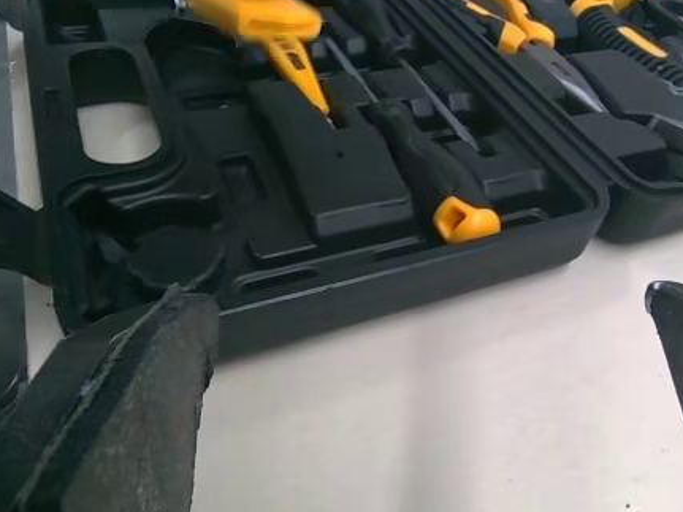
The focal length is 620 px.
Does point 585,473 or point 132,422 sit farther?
point 585,473

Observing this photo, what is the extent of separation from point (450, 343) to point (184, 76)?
17.5cm

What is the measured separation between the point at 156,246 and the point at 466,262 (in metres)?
0.10

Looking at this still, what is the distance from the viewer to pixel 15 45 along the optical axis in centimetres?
31.0

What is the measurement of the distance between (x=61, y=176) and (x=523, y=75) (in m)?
0.20

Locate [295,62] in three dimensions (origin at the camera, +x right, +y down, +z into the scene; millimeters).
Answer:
(-21, -88, 287)

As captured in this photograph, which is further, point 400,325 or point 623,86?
point 623,86

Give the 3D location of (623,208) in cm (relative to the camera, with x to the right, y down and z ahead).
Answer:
(11.0, -1.8, 23.4)

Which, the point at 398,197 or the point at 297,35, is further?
the point at 297,35

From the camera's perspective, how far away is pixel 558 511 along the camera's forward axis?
169 millimetres

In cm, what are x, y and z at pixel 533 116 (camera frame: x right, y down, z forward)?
(8.1, -5.9, 25.8)

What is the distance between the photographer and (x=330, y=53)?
0.30 m

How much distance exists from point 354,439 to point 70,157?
13.3 cm

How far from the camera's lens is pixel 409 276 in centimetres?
19.6

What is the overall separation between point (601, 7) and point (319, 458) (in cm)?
31.1

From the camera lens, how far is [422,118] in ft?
0.90

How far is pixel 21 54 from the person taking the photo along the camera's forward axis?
0.30 m

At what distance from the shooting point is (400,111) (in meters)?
0.26

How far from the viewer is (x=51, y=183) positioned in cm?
20.6

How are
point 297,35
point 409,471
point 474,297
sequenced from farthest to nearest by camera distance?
point 297,35 > point 474,297 > point 409,471

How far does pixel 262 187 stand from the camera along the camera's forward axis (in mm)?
238

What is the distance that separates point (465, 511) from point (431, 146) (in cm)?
13.4

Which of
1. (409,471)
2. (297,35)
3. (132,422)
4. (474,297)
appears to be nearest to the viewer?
(132,422)
